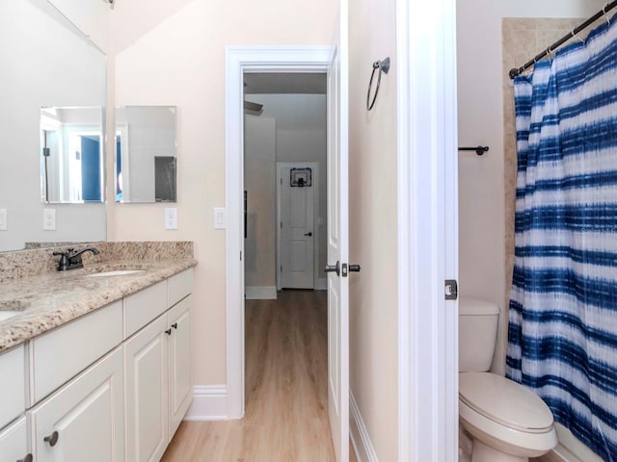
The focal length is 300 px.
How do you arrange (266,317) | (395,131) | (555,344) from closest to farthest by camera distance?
1. (395,131)
2. (555,344)
3. (266,317)

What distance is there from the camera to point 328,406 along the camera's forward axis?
1.88m

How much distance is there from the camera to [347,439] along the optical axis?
1.26 meters

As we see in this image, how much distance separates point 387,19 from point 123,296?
4.56 feet

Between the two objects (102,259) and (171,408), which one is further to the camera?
(102,259)

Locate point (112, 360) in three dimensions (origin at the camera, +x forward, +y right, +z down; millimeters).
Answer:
(990, -642, 425)

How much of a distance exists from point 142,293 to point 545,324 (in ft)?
5.96

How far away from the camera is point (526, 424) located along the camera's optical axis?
1.09 meters

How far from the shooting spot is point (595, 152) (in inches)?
49.3

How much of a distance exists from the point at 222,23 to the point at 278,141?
11.3 ft

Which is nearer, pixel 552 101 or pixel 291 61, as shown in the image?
pixel 552 101

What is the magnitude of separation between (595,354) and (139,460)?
1.84m

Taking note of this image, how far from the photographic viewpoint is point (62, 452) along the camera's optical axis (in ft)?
2.51

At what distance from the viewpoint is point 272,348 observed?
2.80 m

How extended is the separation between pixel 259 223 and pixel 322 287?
1629 millimetres

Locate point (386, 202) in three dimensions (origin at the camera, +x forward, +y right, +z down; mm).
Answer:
(1124, 288, -106)

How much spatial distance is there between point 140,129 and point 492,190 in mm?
2097

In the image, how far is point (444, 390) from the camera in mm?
845

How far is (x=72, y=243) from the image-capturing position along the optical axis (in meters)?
1.59

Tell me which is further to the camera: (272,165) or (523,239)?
(272,165)

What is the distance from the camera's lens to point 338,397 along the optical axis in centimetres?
136

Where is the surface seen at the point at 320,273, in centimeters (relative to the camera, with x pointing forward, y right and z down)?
(539, 21, 77)

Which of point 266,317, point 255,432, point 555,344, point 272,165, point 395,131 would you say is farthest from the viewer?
point 272,165
